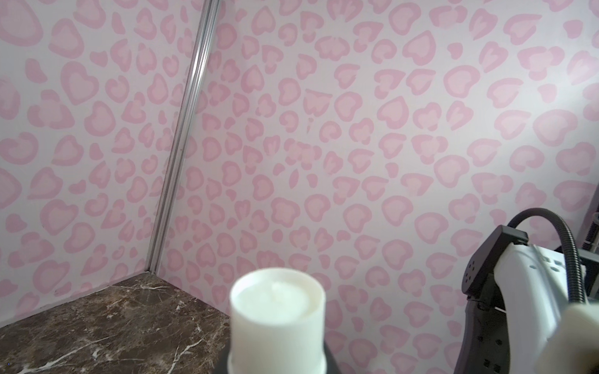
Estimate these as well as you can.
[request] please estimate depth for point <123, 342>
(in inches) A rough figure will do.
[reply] 19 inches
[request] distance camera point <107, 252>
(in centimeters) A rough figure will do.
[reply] 64 centimeters
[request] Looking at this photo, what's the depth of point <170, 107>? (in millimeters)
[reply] 736 millimeters
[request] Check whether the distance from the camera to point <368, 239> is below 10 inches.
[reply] no
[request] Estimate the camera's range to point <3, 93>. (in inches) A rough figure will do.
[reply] 15 inches
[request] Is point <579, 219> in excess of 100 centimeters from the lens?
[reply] no
